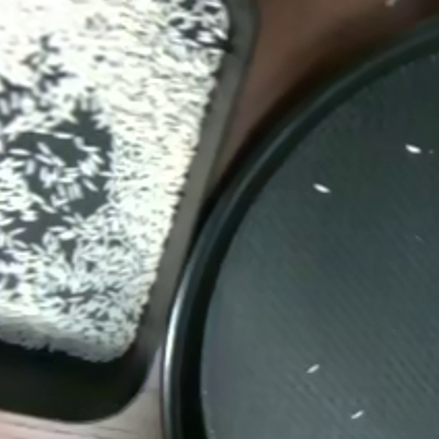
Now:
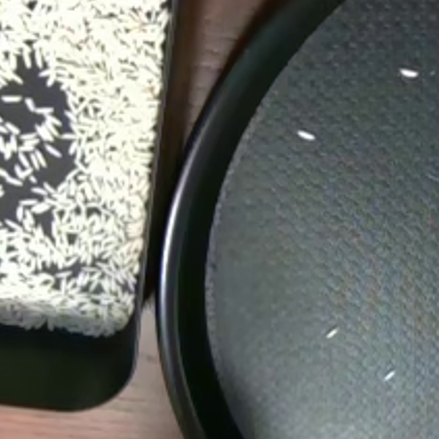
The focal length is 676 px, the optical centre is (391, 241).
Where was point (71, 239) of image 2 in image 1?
[89, 266]
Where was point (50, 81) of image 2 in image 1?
[101, 125]
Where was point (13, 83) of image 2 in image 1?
[67, 123]
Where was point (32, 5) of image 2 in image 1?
[99, 59]
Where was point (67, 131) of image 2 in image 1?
[106, 169]
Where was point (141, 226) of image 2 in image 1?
[158, 260]
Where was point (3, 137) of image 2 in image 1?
[47, 168]
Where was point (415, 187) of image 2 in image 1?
[401, 250]
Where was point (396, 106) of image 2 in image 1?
[397, 175]
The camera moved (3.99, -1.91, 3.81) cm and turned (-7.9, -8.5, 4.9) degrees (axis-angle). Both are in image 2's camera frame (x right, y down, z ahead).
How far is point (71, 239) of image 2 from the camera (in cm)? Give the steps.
In image 1: (89, 266)
Lens distortion: small
Corrected for the turn = (89, 266) rotated by (7.9, 8.5, -4.9) degrees = (201, 194)
Parallax in x = 201 - 71 = 130 px
Pixels from centre = 201 - 391 = -190 px
Depth = (focal length · move right - pixels from centre · move ahead) / parallax = (676 · 3.99 - (-190) · 3.81) / 130 = (2697.24 - (-723.9)) / 130 = 3421.14 / 130 = 26.3 cm
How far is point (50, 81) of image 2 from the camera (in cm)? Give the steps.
In image 1: (101, 125)
Lens distortion: small
Corrected for the turn = (101, 125) rotated by (7.9, 8.5, -4.9) degrees = (194, 56)
Parallax in x = 194 - 50 = 144 px
Pixels from centre = 194 - 391 = -197 px
Depth = (focal length · move right - pixels from centre · move ahead) / parallax = (676 · 3.99 - (-197) · 3.81) / 144 = (2697.24 - (-750.57)) / 144 = 3447.81 / 144 = 23.9 cm
